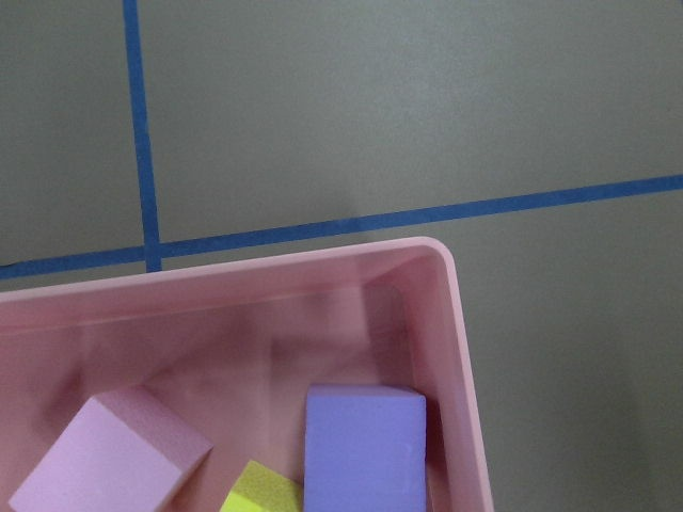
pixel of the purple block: (365, 443)
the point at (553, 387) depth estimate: 320 millimetres
